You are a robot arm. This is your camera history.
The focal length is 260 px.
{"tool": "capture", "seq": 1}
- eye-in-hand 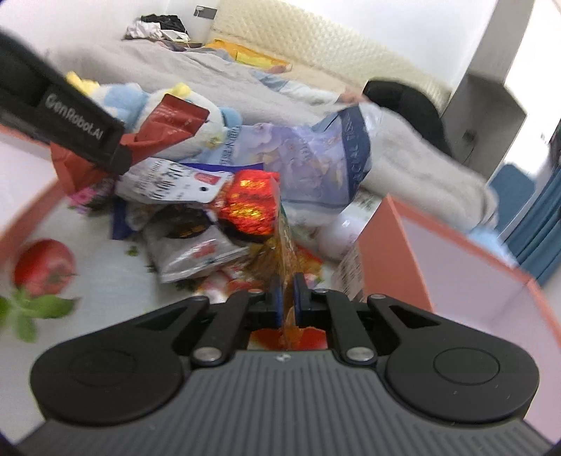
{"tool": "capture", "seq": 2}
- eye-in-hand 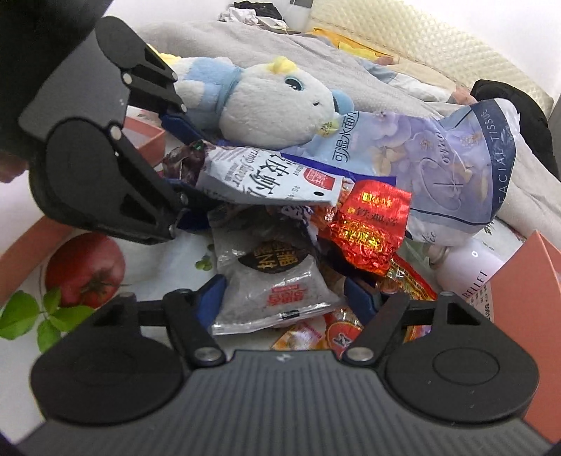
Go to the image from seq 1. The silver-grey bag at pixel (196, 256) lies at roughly 0.198 metres from the camera.
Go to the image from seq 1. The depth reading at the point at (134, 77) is 0.383 metres.
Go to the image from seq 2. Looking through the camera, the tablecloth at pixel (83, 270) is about 0.143 metres away.
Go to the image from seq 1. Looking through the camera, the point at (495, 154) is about 1.428 metres away.
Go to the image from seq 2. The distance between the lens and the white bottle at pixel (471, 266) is 0.188 metres.
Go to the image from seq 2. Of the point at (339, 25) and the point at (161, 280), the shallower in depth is the point at (161, 280).
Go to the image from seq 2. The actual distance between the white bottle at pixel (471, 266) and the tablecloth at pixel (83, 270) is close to 0.315 metres.
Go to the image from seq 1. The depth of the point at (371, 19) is 1.387 metres.
